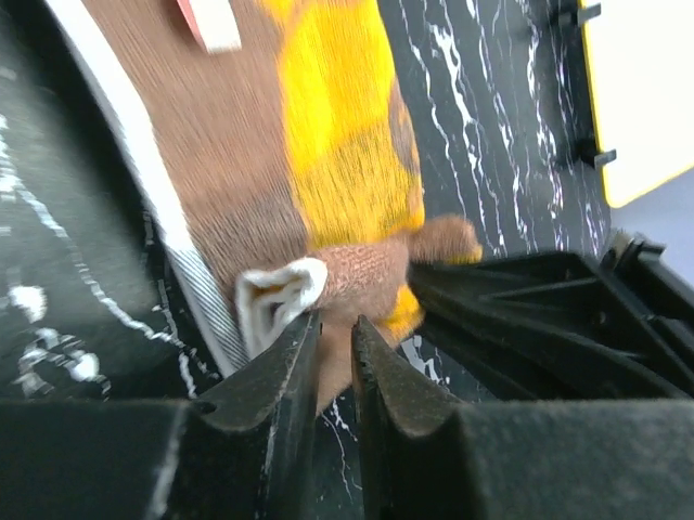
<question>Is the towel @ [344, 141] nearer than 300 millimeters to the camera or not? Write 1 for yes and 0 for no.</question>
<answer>1</answer>
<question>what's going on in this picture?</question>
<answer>black robot grippers are handling a fuzzy brown and yellow cloth with a white edge on a dark, marble-patterned surface.</answer>
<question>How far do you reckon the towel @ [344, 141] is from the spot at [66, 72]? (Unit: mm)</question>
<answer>~93 millimeters.</answer>
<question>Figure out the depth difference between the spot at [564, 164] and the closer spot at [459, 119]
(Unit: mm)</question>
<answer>~190 millimeters.</answer>
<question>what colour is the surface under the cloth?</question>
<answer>it's black with white marble-like veins.</answer>
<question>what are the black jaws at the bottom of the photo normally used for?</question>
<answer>they're used for gripping and picking things up.</answer>
